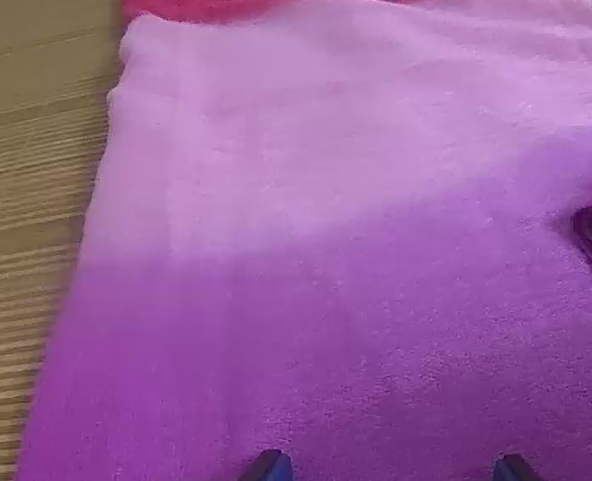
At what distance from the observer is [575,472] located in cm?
14.3

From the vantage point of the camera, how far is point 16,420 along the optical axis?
0.603 feet

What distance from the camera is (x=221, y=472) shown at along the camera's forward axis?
15.3cm

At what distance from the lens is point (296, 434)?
0.158 metres
